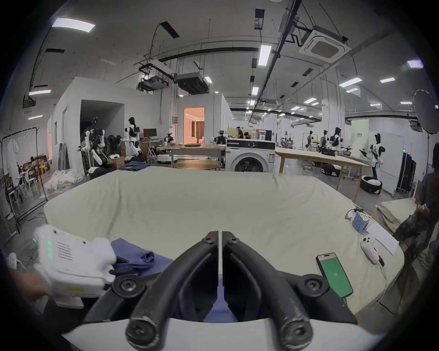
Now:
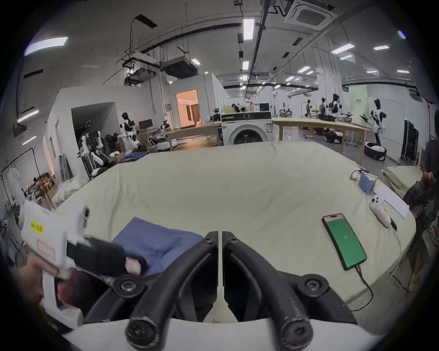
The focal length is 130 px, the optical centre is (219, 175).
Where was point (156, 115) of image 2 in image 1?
[161, 125]
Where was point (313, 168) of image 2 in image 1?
[311, 205]
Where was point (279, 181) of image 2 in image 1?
[279, 217]
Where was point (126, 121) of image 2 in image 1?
[132, 126]
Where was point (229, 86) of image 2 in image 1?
[236, 109]
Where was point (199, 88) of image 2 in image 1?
[207, 107]
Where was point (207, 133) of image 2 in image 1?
[210, 154]
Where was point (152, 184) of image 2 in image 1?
[154, 202]
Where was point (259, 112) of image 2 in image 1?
[263, 142]
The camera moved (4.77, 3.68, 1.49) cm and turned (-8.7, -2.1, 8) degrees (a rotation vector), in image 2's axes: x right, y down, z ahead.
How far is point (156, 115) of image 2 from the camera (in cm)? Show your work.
In image 1: (161, 125)
Lens distortion: too large to triangulate
Depth ≈ 531.6 cm
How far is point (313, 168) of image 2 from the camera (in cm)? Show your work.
In image 1: (311, 205)
Lens distortion: too large to triangulate
Depth ≈ 52.2 cm
